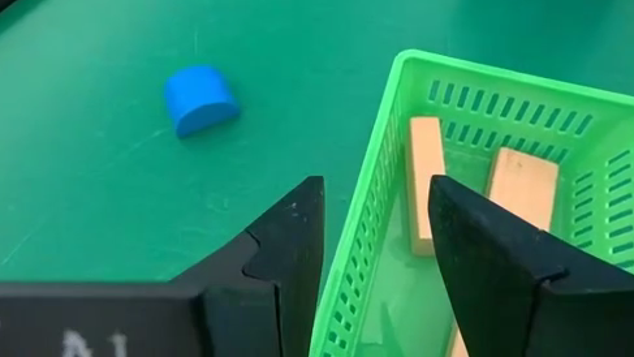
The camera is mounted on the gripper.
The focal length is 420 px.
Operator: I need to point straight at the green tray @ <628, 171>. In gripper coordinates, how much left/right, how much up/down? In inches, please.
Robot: right by 4.4, down by 0.9
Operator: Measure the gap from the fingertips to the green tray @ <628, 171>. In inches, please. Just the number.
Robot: 5.2
